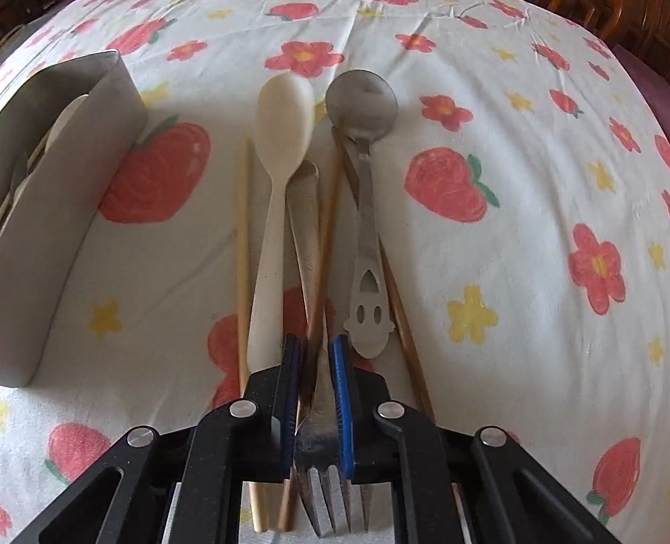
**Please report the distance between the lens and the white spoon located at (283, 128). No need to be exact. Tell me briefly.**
That's 16 centimeters.

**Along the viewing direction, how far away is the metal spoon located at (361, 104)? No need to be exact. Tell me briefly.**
Estimated at 17 centimeters.

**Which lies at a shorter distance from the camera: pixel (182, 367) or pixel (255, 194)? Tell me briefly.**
Pixel (182, 367).

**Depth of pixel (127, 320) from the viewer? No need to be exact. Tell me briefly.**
It's about 13 centimeters away.

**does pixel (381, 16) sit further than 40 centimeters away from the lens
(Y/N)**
N

